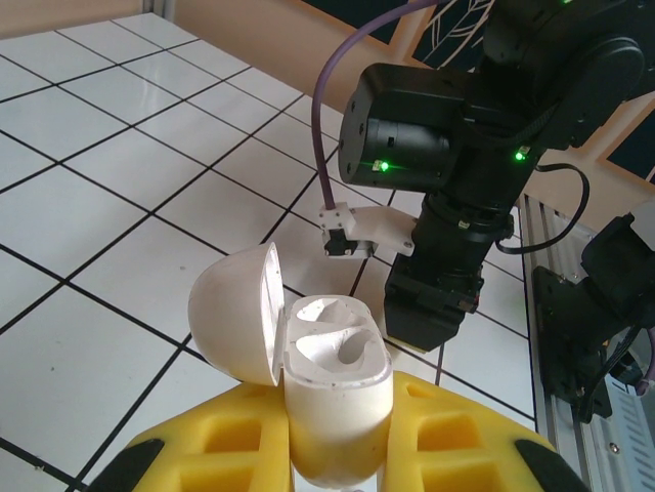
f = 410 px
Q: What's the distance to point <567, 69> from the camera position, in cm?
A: 19.5 cm
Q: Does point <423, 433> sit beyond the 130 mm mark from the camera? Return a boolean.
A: False
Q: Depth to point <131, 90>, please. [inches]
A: 19.7 in
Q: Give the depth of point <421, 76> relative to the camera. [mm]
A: 231 mm
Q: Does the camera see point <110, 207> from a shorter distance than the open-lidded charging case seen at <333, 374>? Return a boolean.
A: False
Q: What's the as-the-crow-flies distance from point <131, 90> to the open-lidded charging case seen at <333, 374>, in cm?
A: 53.9 cm
